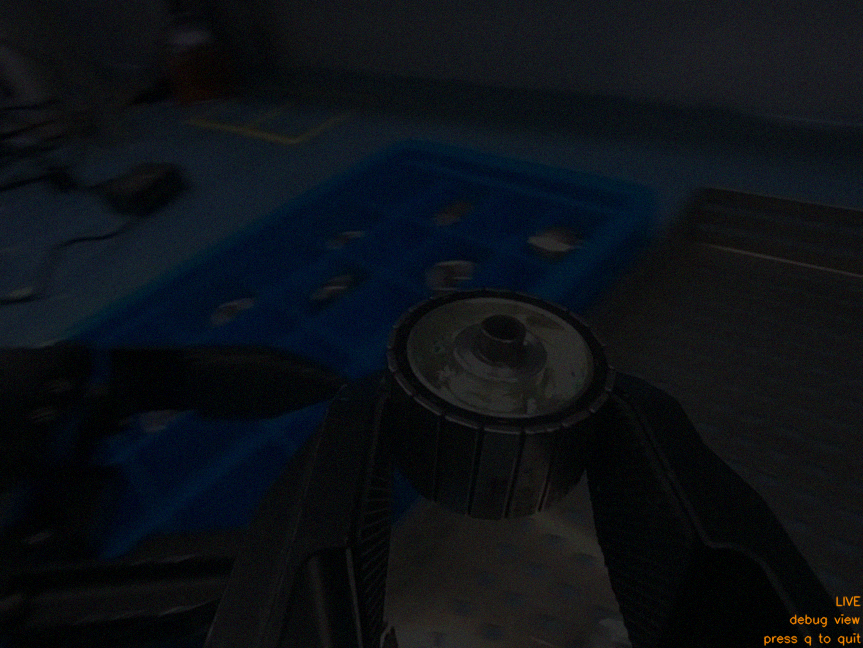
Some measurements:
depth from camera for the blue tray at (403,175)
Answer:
18.3 inches.
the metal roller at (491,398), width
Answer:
1.3 inches.
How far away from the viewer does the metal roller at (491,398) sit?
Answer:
3.1 inches.
